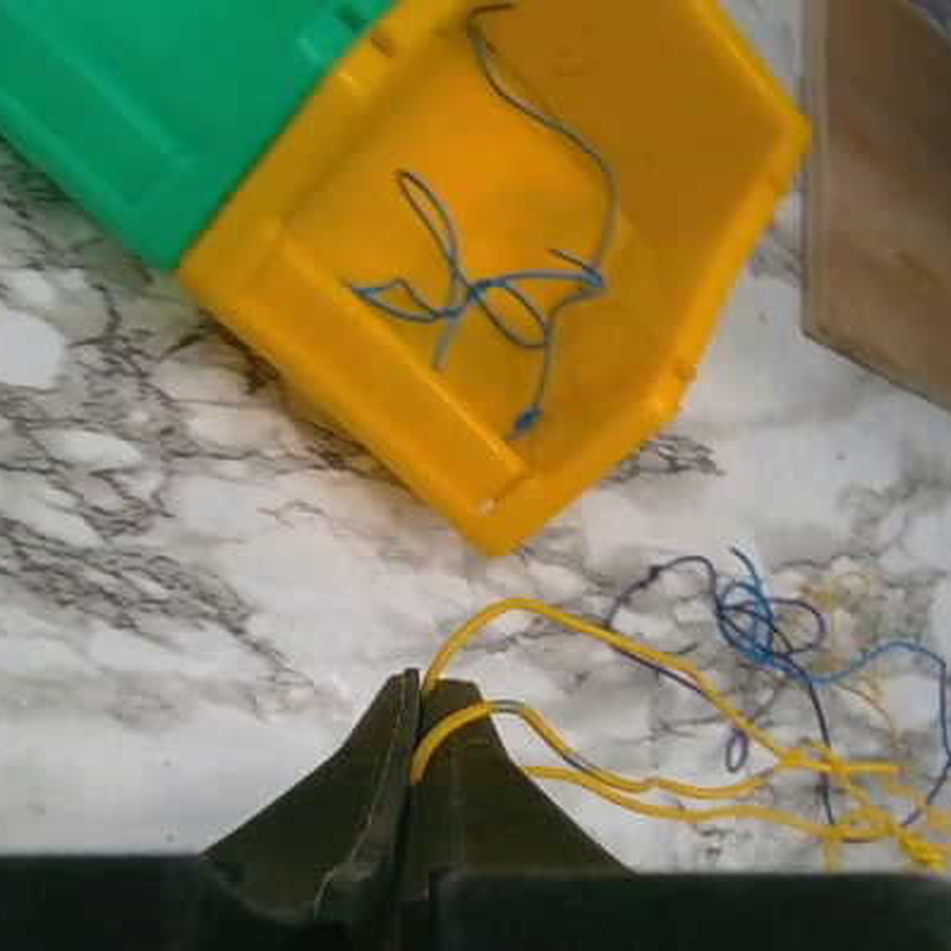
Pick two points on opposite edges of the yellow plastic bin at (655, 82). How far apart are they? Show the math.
Physical size ≈ 11.9 cm
Opposite edges: (348, 56), (695, 361)
Size in the image = √((695 − 348)² + (361 − 56)²) = 462 px
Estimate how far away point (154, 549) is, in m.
0.254
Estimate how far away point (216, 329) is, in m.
0.274
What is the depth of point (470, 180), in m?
0.328
